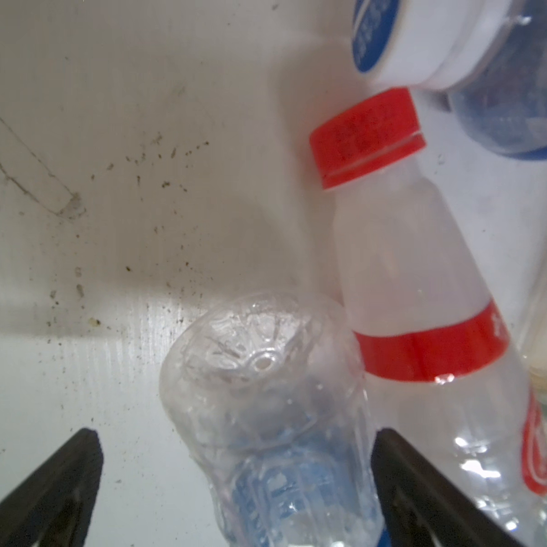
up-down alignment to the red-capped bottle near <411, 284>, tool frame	5 centimetres up
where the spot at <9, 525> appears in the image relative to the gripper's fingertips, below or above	below
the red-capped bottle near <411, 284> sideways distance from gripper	5 centimetres to the right
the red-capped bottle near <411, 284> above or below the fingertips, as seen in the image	above
